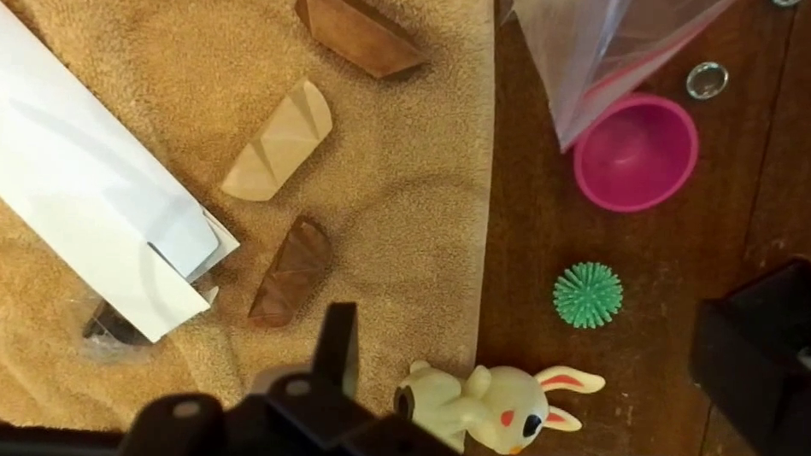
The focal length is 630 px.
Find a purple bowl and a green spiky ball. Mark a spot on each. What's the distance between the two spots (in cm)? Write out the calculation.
Purple bowl: pixel (634, 152), depth ≈ 33.5 cm
Green spiky ball: pixel (586, 295), depth ≈ 35.5 cm
Offset across the image ≈ 8.1 cm
Depth offset = 35.5 − 33.5 = 2.0 cm
Distance = √(offset across the image² + depth offset²) = √(8.1² + 2.0²) = 8.3 cm
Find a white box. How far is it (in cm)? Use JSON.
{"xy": [32, 142], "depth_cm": 26.0}
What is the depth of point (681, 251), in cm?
37.4
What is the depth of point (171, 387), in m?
0.40
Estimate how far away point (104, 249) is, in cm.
28.3
